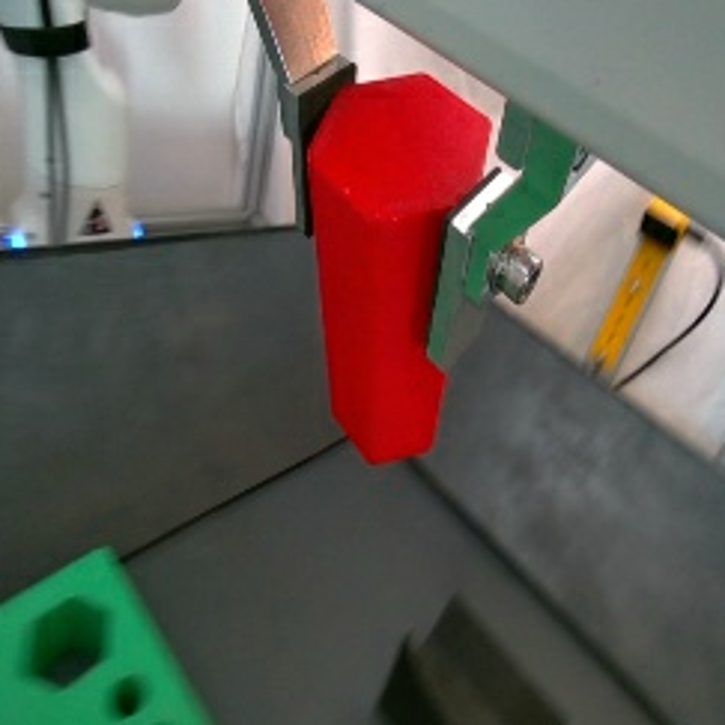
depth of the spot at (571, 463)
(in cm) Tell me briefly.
55.7 centimetres from the camera.

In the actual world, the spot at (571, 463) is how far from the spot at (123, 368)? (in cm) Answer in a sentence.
It's about 49.3 centimetres.

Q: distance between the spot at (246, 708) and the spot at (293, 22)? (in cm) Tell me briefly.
Roughly 36.6 centimetres in a straight line.

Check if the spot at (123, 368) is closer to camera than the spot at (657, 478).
yes

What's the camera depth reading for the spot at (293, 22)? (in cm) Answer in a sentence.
That's 12.2 centimetres.

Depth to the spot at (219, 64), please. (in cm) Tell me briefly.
97.4 centimetres or so.

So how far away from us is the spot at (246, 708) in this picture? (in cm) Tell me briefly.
35.8 centimetres or so.

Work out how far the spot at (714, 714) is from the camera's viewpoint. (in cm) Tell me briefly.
Depth: 44.9 centimetres.

